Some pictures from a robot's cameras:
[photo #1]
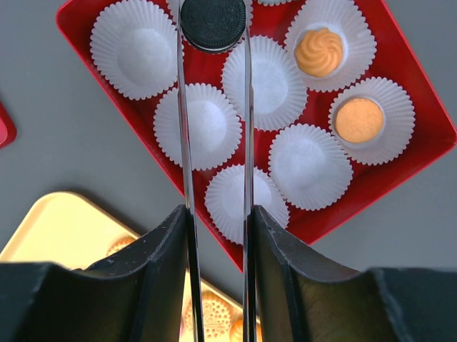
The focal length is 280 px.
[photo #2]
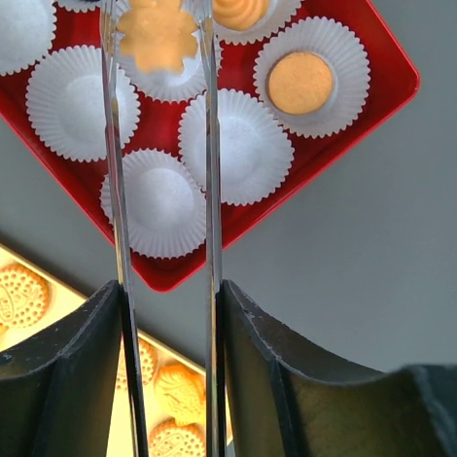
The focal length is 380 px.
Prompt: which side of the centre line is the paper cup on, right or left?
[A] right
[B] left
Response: [A] right

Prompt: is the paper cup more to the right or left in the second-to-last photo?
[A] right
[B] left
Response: [B] left

